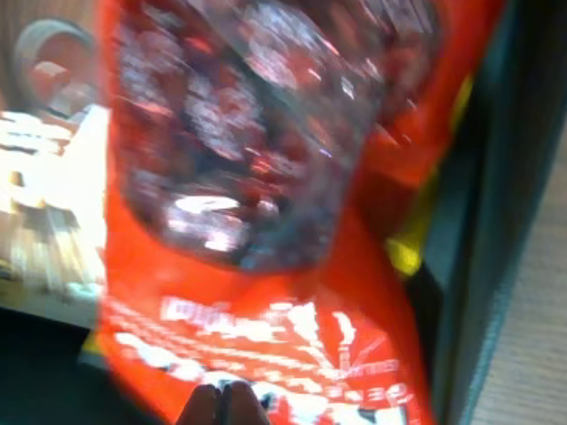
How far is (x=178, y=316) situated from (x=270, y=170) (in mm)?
51

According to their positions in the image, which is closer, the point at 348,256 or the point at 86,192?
the point at 348,256

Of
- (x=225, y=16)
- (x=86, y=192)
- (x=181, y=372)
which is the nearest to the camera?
(x=225, y=16)

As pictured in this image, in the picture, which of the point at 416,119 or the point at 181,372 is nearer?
the point at 416,119

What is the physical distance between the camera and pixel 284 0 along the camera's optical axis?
0.380ft

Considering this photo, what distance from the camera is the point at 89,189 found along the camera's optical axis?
0.565 ft

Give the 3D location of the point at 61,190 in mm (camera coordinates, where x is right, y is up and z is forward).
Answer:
(-80, 8, 175)

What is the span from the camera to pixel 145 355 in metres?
0.154

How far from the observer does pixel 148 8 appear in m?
0.121

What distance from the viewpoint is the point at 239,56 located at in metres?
0.120

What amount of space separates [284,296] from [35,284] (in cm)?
12.1

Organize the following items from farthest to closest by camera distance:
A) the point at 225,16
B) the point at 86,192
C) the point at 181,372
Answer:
the point at 86,192 > the point at 181,372 > the point at 225,16

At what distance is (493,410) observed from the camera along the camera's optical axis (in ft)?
0.663

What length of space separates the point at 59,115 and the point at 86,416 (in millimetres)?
106

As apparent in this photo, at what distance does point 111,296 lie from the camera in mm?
149

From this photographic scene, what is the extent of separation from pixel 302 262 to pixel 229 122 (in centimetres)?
4.0

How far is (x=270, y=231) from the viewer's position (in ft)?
0.434

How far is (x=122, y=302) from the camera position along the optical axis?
0.483 ft

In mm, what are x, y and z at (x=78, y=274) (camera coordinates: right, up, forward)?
(-81, -24, 189)

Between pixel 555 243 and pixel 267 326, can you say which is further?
pixel 555 243

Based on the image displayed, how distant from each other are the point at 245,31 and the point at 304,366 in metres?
0.088

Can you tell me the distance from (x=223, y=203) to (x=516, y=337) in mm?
123

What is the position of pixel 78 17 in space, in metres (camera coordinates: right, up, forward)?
(-0.063, 0.060, 0.151)
